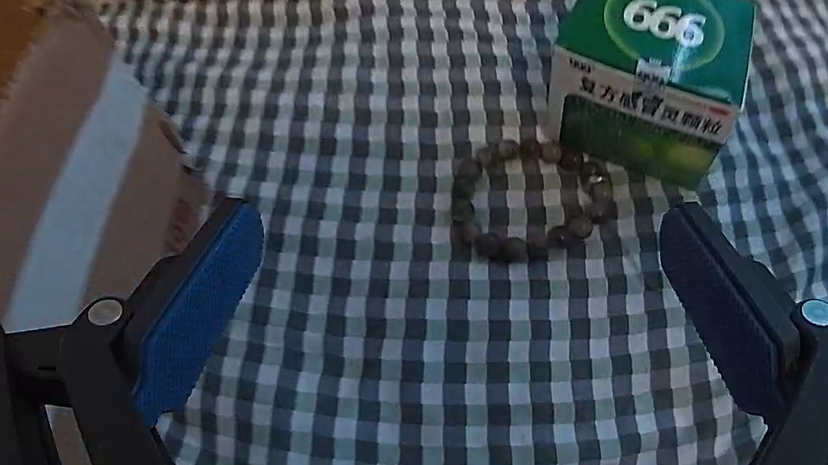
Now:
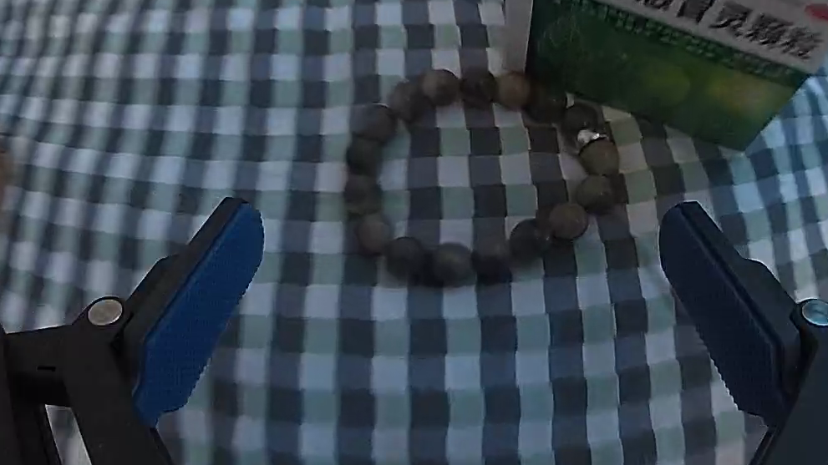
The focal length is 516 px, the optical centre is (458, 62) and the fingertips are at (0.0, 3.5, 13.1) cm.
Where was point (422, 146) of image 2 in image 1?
[496, 184]
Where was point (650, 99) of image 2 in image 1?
[633, 158]
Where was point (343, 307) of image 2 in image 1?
[451, 273]
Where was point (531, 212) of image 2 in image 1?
[560, 222]
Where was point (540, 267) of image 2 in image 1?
[565, 253]
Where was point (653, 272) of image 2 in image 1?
[632, 259]
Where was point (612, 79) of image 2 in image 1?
[611, 146]
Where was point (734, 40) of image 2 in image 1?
[674, 125]
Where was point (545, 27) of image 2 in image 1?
[570, 115]
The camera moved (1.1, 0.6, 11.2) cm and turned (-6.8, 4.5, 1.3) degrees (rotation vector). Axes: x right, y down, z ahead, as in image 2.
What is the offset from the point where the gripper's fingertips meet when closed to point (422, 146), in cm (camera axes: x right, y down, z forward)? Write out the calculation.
In image 1: (496, 184)
Lens distortion: small
Corrected for the turn = (496, 184) rotated by (6.8, -4.5, -1.3) degrees = (457, 120)
Disparity in x = 457 - 422 = 35 px
Pixels from centre = 457 - 458 = -1 px
Depth = (focal length × move right - pixels from centre × move ahead) / disparity = (516 × 1.1 - (-1) × 11.2) / 35 = (567.6 - (-11.2)) / 35 = 578.8 / 35 = 16.5 cm
Right of the camera = (x - centre x) × depth / focal length = (422 - 458) × 16.5 / 516 = -1.2 cm
Down from the camera = (y - centre y) × depth / focal length = (146 - 62) × 16.5 / 516 = 2.7 cm
From the fingertips = (right, down, depth) - fingertips = (-1.2, 2.7, 16.5) - (0.0, 3.5, 13.1) = (-1.2, -0.8, 3.4) cm
Would closing now pinch that exact spot? no
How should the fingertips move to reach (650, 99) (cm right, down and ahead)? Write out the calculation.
In image 1: (633, 158)
Lens distortion: small
Corrected for the turn = (633, 158) rotated by (6.8, -4.5, -1.3) degrees = (588, 91)
Disparity in x = 588 - 650 = -62 px
Pixels from centre = 588 - 458 = 130 px
Depth = (focal length × move right - pixels from centre × move ahead) / disparity = (516 × 1.1 - 130 × 11.2) / (-62) = (567.6 - 1456) / (-62) = -888.4 / (-62) = 14.3 cm
Right of the camera ≈ 5.6 cm
Down from the camera ≈ 1.1 cm
From the fingertips = (right, down, depth) - fingertips = (5.6, 1.1, 14.3) - (0.0, 3.5, 13.1) = (5.6, -2.4, 1.2) cm
Would closing now pinch that exact spot? no
